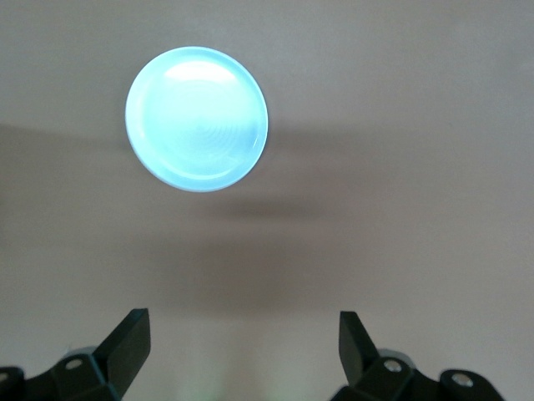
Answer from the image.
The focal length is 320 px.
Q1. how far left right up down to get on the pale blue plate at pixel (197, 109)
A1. Left 8.3 centimeters; up 15.2 centimeters.

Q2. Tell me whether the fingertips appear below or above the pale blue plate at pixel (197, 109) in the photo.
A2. Below.

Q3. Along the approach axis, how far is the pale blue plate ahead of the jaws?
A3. 28.9 centimeters.

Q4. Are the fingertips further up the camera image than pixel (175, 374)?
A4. Yes.

